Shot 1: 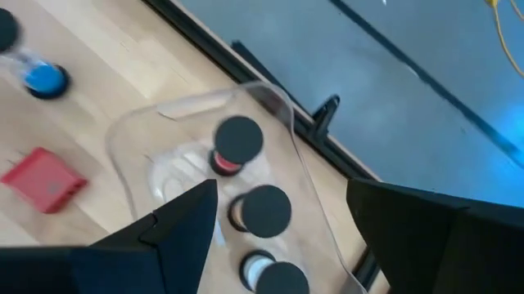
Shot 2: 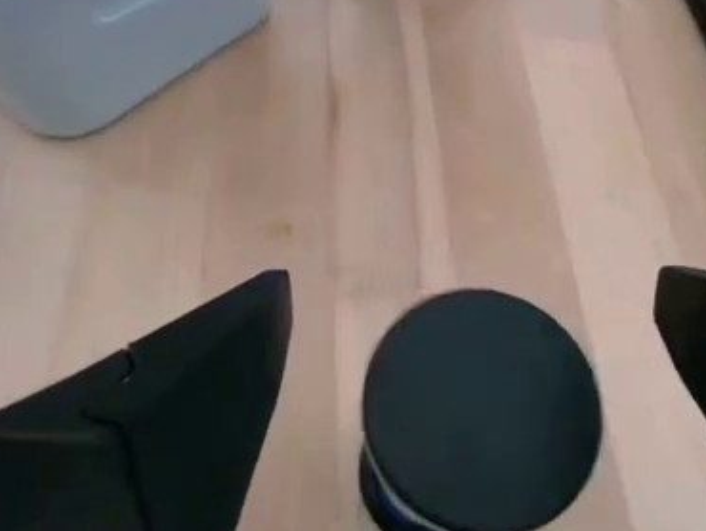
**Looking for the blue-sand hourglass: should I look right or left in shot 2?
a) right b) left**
a)

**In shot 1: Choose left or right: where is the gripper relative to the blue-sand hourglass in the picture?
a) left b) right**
b)

